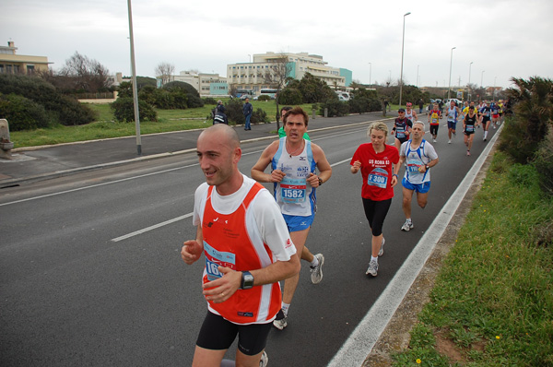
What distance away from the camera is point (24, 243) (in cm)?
595

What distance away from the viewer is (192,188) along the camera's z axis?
374 inches

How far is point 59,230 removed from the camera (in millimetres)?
6570

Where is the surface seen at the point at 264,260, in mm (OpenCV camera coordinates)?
(-66, 444, 2275)

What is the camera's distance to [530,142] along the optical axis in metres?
10.2

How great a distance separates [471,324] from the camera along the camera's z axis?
3492 millimetres

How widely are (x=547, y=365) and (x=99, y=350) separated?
3549 mm

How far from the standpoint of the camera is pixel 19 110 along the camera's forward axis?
19.1 m

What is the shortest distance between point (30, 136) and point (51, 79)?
2768 cm

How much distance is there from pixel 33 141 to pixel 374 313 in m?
16.2

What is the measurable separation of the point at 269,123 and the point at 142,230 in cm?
2179

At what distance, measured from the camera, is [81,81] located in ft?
167

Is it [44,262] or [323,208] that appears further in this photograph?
[323,208]

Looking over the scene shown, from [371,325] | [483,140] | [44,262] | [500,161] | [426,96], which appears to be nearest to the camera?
[371,325]

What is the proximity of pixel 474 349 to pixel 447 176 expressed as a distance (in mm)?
8647

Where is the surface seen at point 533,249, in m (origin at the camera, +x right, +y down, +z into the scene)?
(3.06, 0.79, 4.71)

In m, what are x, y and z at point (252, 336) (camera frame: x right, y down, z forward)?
(-0.14, 0.90, 2.33)

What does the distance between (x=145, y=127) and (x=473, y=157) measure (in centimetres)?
1628

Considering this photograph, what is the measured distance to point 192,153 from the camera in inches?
627

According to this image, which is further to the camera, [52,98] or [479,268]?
[52,98]

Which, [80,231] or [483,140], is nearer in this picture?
[80,231]

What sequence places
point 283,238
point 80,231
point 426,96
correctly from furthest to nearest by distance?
1. point 426,96
2. point 80,231
3. point 283,238

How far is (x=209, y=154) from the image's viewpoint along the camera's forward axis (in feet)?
7.01
